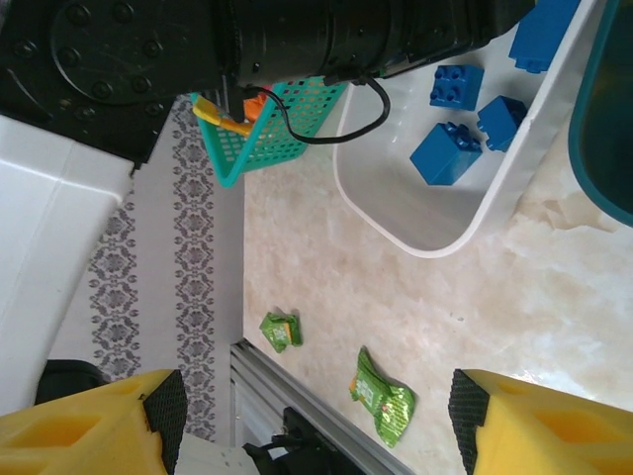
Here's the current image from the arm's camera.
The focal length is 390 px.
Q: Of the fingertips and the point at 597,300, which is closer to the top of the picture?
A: the point at 597,300
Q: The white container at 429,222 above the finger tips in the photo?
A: yes
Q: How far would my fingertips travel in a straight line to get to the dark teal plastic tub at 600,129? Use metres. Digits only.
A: 0.205
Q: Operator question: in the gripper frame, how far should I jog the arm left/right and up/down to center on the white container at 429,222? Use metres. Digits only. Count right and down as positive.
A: (0.096, 0.056)
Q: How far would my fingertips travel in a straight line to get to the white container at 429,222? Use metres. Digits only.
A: 0.260
